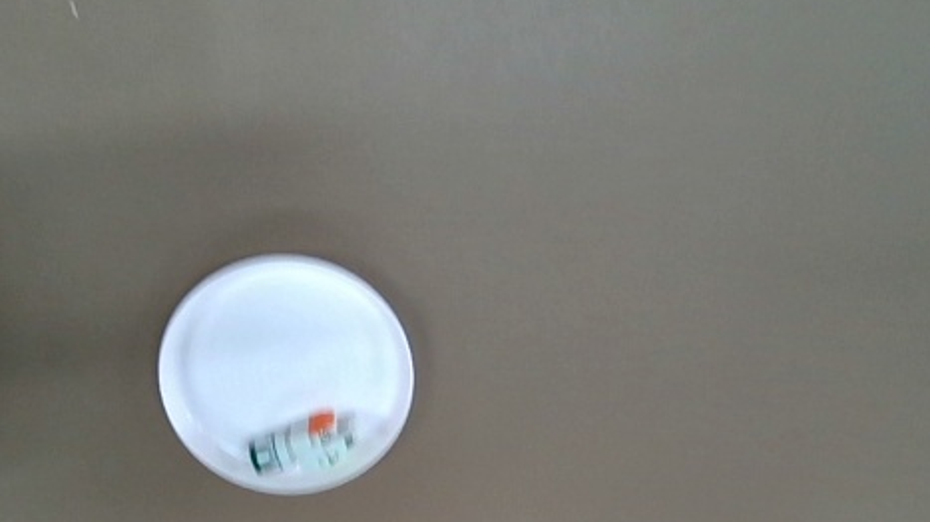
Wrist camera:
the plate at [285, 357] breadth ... 184 mm
